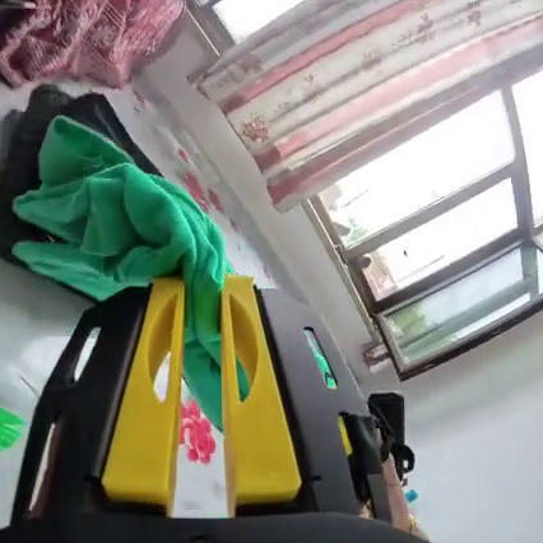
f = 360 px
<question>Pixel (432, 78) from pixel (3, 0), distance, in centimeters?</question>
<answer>163.6</answer>
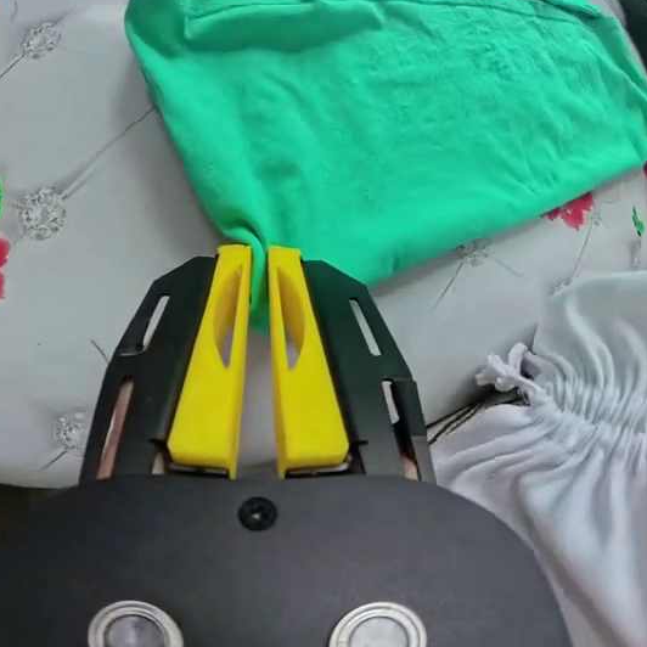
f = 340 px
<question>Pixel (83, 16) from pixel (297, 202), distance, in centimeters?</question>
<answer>18.6</answer>
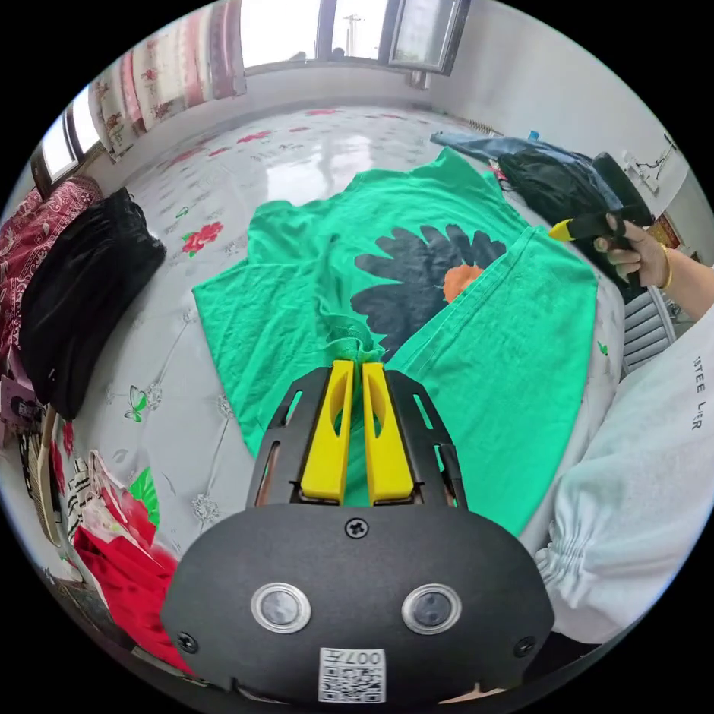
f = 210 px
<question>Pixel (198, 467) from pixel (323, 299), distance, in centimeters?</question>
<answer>19.2</answer>
